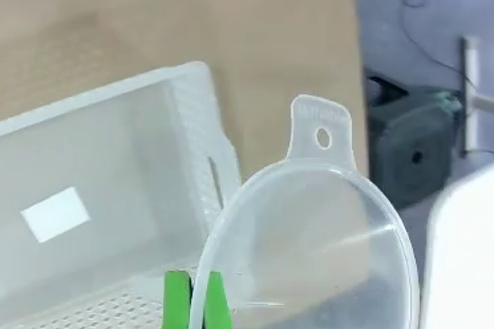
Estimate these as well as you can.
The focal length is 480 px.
So how far away from us is the small white paper slip at x=55, y=212 in this picture? No need to be exact.
around 41 centimeters
Length of the small white paper slip at x=55, y=212 (longest side)? No need to be exact.
around 5 centimeters
